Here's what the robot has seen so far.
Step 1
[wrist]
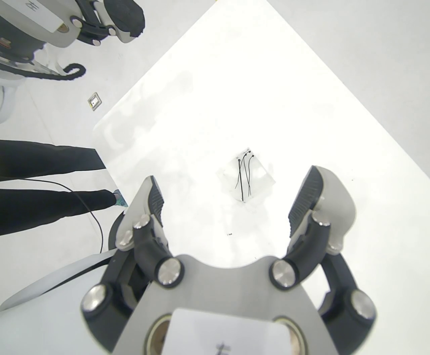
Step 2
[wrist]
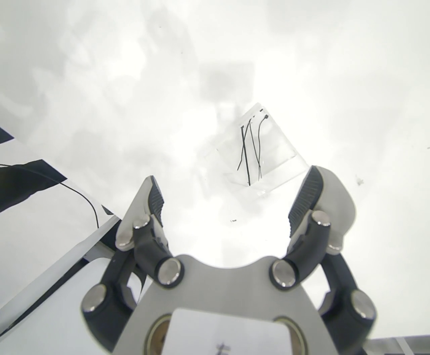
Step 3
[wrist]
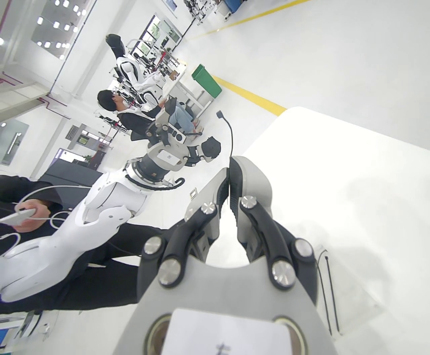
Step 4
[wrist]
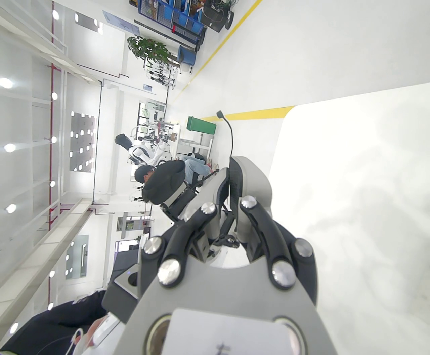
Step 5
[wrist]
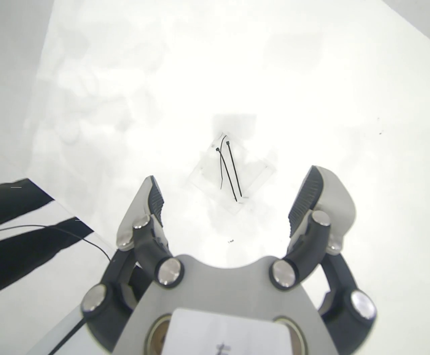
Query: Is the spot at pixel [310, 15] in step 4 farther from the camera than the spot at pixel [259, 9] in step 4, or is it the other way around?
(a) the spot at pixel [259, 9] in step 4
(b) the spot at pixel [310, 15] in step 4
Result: a
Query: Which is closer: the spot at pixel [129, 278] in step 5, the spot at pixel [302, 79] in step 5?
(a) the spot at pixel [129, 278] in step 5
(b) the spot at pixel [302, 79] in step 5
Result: a
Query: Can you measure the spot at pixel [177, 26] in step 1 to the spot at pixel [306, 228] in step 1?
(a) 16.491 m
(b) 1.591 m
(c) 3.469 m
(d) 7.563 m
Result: b
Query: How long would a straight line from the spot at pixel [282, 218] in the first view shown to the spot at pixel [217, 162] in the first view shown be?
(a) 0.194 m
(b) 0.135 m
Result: a
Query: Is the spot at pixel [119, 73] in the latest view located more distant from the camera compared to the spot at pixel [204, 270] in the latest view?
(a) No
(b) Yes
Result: b
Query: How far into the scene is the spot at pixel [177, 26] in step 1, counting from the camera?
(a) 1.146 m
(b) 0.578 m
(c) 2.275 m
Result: a
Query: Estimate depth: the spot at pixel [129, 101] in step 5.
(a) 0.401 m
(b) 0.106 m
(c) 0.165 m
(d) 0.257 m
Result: d
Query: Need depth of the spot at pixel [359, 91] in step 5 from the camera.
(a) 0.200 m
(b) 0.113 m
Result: a
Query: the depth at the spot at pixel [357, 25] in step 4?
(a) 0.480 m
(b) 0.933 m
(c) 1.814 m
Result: b
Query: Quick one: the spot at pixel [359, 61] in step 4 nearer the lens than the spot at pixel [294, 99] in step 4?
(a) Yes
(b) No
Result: a
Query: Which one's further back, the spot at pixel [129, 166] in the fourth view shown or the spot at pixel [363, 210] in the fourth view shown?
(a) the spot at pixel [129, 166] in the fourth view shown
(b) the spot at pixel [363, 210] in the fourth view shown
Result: a
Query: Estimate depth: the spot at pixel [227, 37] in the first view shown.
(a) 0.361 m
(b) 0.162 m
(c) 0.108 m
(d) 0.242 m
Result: a
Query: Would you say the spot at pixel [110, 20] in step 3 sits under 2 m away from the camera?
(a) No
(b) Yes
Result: a
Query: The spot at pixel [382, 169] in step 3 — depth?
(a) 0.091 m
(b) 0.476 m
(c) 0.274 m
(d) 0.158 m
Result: c
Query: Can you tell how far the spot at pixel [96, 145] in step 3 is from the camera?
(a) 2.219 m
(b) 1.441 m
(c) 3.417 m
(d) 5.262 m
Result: d
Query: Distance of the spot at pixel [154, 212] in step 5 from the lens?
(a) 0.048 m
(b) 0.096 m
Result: b
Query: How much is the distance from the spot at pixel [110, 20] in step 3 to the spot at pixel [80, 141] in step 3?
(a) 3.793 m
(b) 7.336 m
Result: a
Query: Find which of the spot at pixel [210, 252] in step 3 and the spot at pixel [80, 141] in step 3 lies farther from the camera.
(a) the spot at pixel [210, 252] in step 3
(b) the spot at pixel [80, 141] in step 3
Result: b
